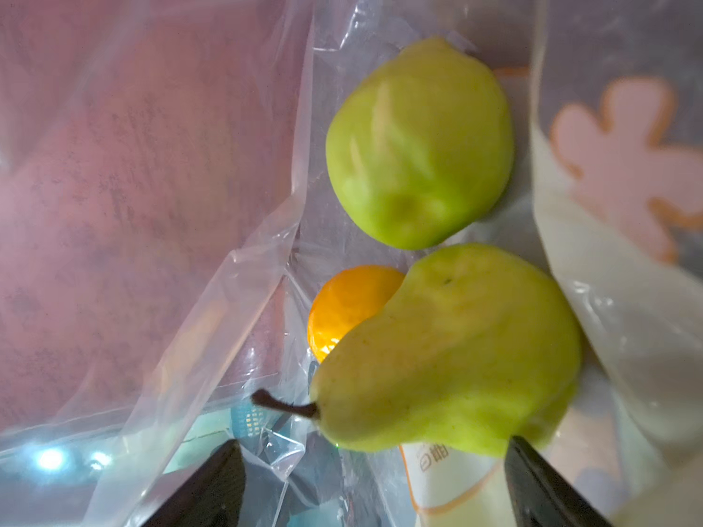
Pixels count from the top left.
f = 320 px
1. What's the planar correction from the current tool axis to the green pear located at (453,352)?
right by 2.6 cm and up by 2.0 cm
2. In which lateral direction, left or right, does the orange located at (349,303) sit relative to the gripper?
left
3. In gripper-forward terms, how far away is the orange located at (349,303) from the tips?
about 8.4 cm
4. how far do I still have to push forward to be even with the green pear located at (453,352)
about 2.1 cm
